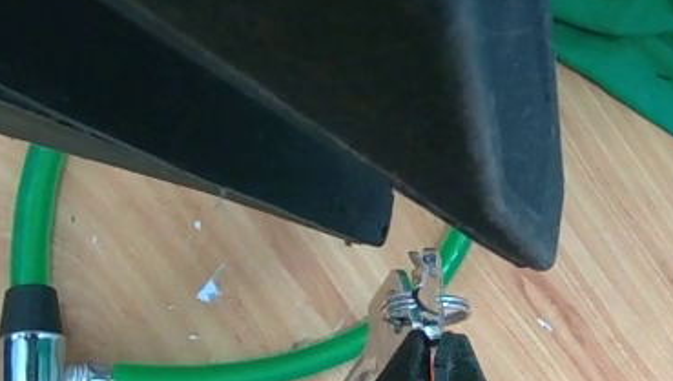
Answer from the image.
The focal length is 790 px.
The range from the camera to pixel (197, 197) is 14 inches.
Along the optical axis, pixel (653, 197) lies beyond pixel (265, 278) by 3 inches.
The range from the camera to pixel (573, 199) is 16 inches.
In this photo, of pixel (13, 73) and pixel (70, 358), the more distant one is pixel (70, 358).
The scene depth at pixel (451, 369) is 5 inches.
